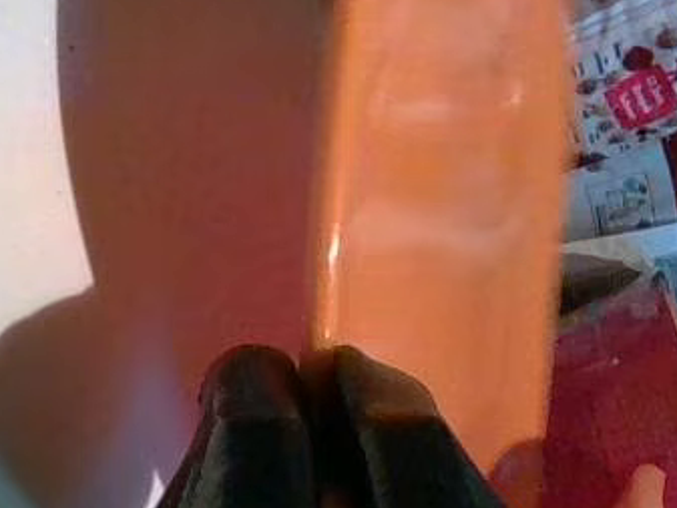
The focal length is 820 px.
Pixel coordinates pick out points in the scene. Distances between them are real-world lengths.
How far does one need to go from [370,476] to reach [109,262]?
81 millimetres

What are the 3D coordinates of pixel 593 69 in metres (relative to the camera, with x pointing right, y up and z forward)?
(0.094, 0.068, 0.324)

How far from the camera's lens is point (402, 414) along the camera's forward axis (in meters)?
0.079

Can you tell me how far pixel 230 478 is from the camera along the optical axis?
0.066 metres

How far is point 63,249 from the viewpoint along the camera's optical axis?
0.128m

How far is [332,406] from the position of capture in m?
0.085

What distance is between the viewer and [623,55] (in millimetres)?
322

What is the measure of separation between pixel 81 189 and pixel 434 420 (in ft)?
0.268

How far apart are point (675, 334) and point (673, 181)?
0.082 m

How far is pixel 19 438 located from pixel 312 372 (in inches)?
1.88

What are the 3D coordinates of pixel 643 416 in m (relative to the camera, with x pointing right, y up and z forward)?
(0.117, -0.063, 0.325)

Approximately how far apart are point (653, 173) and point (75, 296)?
0.314 m

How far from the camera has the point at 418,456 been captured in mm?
72

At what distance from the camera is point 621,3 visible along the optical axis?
0.305 meters

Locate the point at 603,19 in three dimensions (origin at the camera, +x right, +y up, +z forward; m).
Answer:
(0.093, 0.083, 0.309)

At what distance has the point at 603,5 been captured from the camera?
1.002 feet

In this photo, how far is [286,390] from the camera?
83 mm
